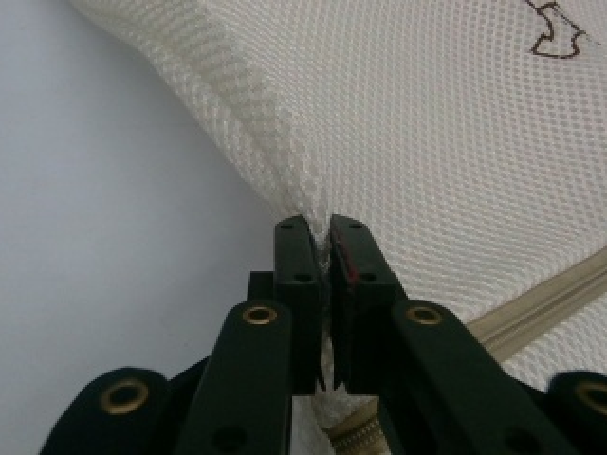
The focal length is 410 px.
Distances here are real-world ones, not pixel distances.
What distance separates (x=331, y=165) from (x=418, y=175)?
4.1cm

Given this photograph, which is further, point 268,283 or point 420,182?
point 420,182

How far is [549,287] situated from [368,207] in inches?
3.15

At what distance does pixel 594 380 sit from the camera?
6.4 centimetres

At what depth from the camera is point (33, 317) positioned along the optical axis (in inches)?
5.71

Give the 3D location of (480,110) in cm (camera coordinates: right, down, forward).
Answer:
(9.1, -6.0, 21.7)

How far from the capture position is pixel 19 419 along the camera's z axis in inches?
5.10

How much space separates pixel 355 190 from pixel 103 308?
11.2cm

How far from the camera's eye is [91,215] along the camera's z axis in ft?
0.55

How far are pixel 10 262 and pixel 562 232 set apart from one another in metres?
0.23

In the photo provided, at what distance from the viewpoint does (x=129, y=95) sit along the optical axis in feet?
0.65

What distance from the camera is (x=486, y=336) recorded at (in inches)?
6.03

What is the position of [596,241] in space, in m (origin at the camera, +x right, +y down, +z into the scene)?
(0.129, 0.006, 0.190)

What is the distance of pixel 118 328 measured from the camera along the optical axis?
14.8 centimetres

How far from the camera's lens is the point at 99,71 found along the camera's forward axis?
20.3 cm

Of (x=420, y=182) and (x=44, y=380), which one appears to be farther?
(x=420, y=182)
